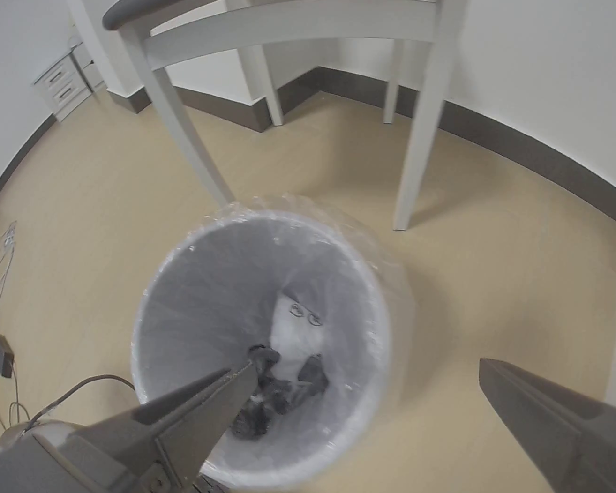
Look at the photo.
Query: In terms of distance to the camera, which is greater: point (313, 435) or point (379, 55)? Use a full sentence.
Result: Between point (313, 435) and point (379, 55), the more distant from the lens is point (379, 55).
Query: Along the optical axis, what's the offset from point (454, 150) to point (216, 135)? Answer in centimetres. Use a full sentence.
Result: The distance from the camera to point (216, 135) minus the distance to point (454, 150) comes out to 18.9cm.
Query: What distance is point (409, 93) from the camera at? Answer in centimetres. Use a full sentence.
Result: From the lens, point (409, 93) is about 57.2cm away.
